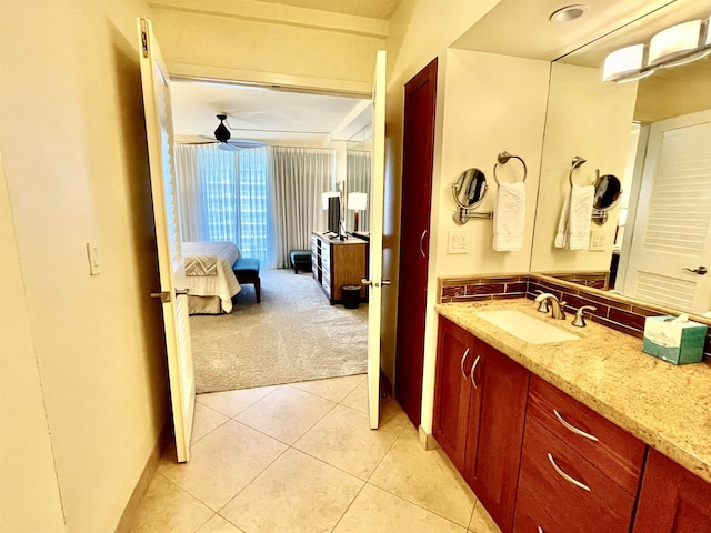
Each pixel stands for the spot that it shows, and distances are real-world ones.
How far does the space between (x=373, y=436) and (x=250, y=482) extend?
2.35ft

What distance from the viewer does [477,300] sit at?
1762mm

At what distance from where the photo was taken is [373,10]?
2.06 meters

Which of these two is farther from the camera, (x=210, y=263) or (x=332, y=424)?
(x=210, y=263)

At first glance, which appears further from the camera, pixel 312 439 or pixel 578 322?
pixel 312 439

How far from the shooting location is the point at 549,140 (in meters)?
1.71

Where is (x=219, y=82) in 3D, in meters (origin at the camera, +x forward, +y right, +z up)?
(2.03, -0.84, 1.14)

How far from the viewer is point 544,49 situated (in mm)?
1539

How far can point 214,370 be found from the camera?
2719 mm

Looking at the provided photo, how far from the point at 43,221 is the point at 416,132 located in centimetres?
169

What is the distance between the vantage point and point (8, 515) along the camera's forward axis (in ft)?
2.41

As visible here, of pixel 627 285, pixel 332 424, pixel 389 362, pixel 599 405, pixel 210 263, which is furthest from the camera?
pixel 210 263

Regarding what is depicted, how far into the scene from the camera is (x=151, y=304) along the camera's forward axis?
181cm

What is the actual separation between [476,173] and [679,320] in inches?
37.6

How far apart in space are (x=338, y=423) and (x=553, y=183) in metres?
1.87

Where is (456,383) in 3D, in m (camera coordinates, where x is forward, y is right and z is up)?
(1.60, 0.49, -0.57)

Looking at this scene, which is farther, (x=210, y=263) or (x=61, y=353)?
(x=210, y=263)

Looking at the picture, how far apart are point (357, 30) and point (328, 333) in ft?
8.70

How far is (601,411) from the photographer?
2.79ft

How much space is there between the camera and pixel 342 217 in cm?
580

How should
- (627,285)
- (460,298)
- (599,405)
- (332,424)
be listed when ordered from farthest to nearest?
1. (332,424)
2. (460,298)
3. (627,285)
4. (599,405)

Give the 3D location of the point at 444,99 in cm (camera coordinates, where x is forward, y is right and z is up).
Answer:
(156, 43, 80)

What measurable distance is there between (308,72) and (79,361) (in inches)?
77.5
